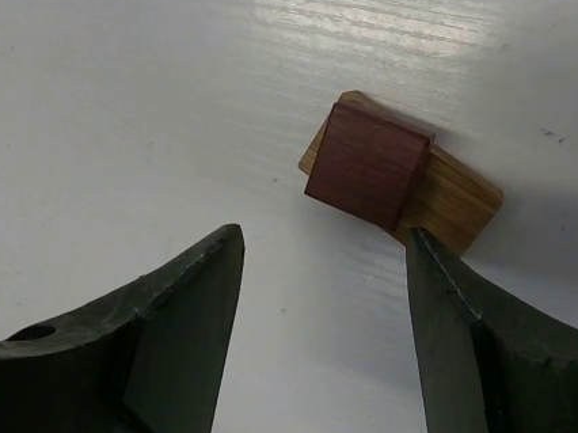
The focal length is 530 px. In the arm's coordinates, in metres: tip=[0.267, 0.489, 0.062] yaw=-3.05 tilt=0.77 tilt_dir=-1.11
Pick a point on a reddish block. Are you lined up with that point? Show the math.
Reddish block: at (372, 156)
Spot straight below the gripper: (364, 210)
Gap right in the image ≈ 0.011 m
Gap up in the image ≈ 0.023 m
Image right, in the arm's axes = (cos(yaw), sin(yaw)) = (cos(-3.05), sin(-3.05)) = (-0.996, -0.091)
Image up, in the arm's axes = (-sin(yaw), cos(yaw)) = (0.091, -0.996)
Move = gap right × image right + gap up × image up = 0.011 × (-0.996, -0.091) + 0.023 × (0.091, -0.996) = (-0.009, -0.024) m
Target = tip + move = (0.267, 0.489) + (-0.009, -0.024) = (0.258, 0.465) m
Length of the move = √((-0.009)² + (-0.024)²) = 0.026 m
Lined up (within 0.02 m)? 0.026 ≥ 0.02, so no
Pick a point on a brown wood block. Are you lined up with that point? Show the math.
Brown wood block: at (453, 202)
Spot straight below the gripper: (364, 210)
Gap right in the image ≈ 0.032 m
Gap up in the image ≈ 0.007 m
Image right, in the arm's axes = (cos(yaw), sin(yaw)) = (cos(-3.05), sin(-3.05)) = (-0.996, -0.091)
Image up, in the arm's axes = (-sin(yaw), cos(yaw)) = (0.091, -0.996)
Move = gap right × image right + gap up × image up = 0.032 × (-0.996, -0.091) + 0.007 × (0.091, -0.996) = (-0.031, -0.010) m
Target = tip + move = (0.267, 0.489) + (-0.031, -0.010) = (0.236, 0.479) m
Length of the move = √((-0.031)² + (-0.010)²) = 0.033 m
Lined up (within 0.02 m)? 0.033 ≥ 0.02, so no
